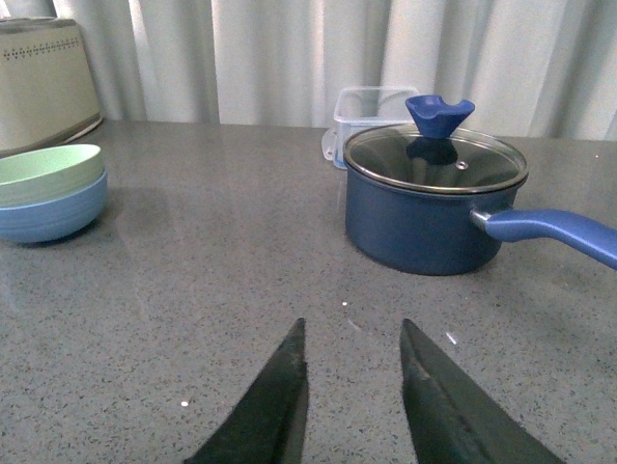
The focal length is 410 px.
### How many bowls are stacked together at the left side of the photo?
Two bowls

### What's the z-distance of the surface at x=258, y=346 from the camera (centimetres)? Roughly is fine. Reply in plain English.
From the lens, the surface at x=258, y=346 is about 31 centimetres away.

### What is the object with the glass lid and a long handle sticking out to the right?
A cooking pot

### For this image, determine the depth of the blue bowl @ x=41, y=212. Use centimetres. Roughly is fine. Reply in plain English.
Along the camera's viewing axis, the blue bowl @ x=41, y=212 is 39 centimetres out.

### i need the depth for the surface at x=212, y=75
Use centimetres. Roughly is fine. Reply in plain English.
The picture puts the surface at x=212, y=75 at a depth of 79 centimetres.

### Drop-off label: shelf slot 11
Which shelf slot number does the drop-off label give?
Slot 11

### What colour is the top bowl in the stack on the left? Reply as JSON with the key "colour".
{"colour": "light green"}

